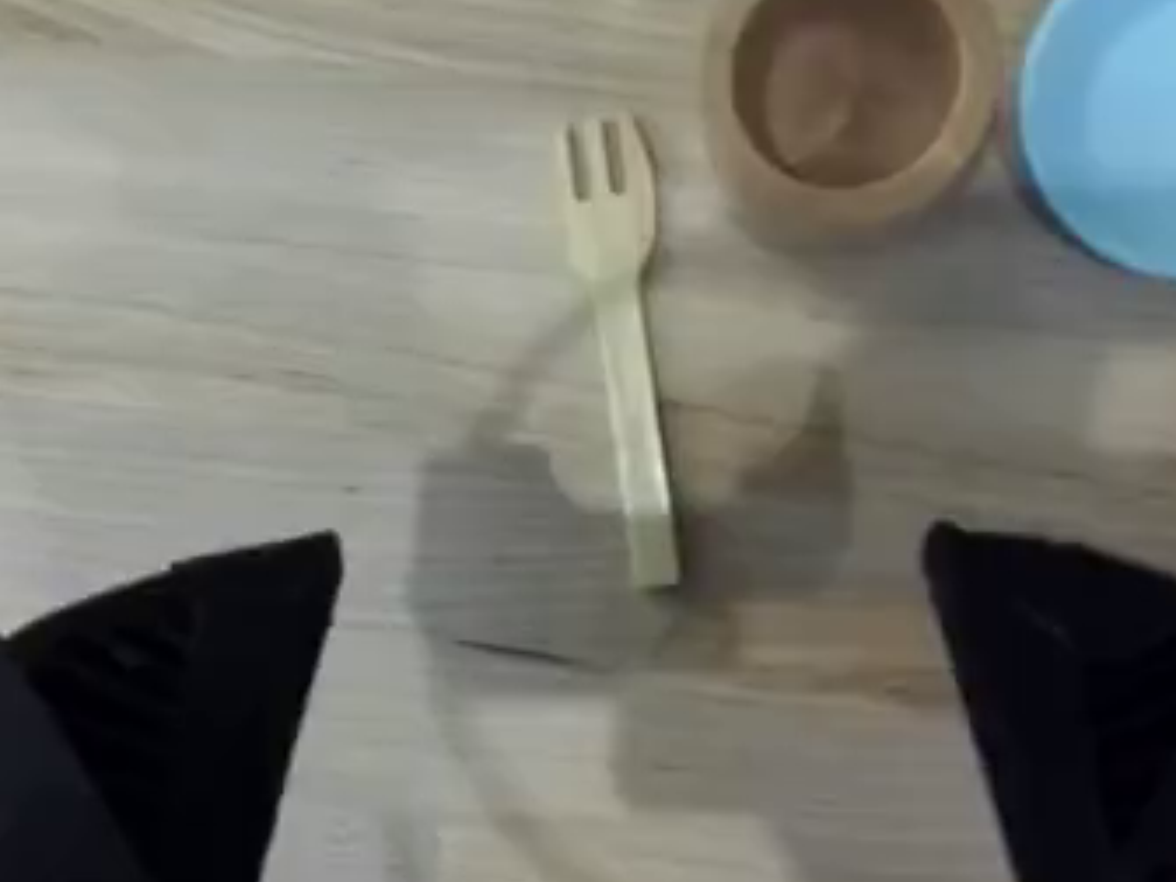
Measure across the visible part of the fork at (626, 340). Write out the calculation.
Real size ≈ 11.4 cm
Opposite edges: (601, 117), (655, 589)
Size in pixels = √((655 − 601)² + (589 − 117)²) = 475 px
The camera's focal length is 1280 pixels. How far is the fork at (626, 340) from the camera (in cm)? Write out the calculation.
Depth = focal length × real size / size in pixels = 1280 × 11.4 / 475 = 30.7 cm
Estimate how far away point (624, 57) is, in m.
0.306
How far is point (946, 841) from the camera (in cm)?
30.2
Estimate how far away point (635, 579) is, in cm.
30.8
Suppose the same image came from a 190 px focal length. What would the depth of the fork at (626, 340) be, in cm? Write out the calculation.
Depth = focal length × real size / size in pixels = 190 × 11.4 / 475 = 4.6 cm
